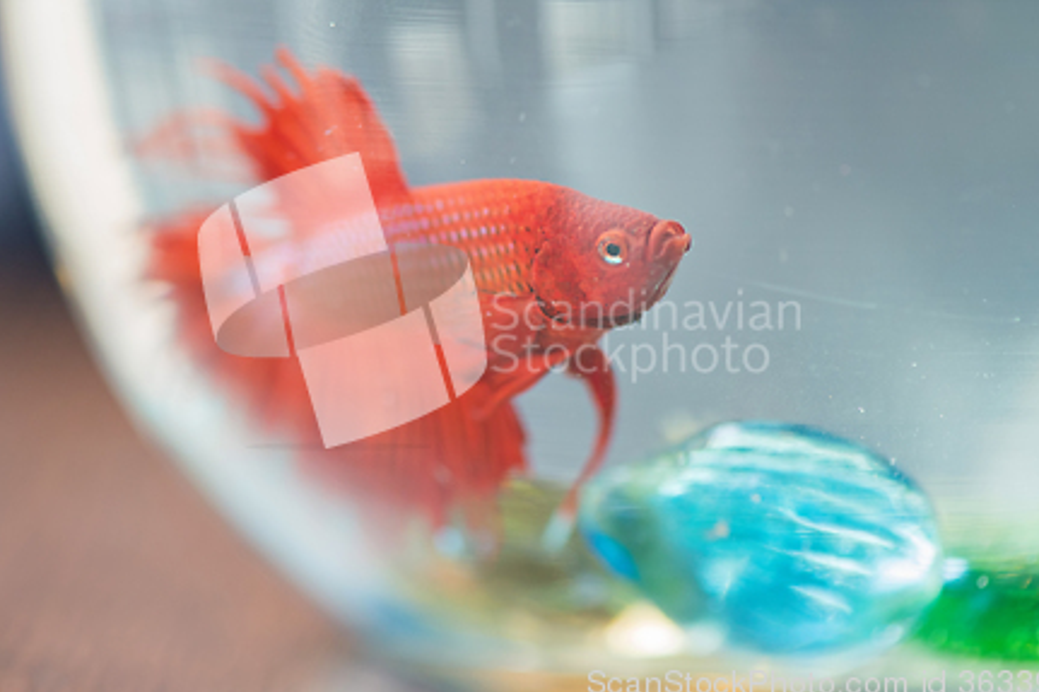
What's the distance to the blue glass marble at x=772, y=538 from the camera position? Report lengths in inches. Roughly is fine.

Roughly 3 in from the viewpoint.

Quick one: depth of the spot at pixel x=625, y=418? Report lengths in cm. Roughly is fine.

Roughly 7 cm from the viewpoint.

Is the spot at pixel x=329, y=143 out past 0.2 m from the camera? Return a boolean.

false

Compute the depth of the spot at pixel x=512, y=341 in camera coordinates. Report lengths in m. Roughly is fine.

That's 0.07 m.

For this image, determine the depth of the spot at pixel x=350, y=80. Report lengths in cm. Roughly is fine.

About 7 cm.

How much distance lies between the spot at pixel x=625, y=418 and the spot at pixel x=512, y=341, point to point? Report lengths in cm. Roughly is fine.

The distance is about 1 cm.

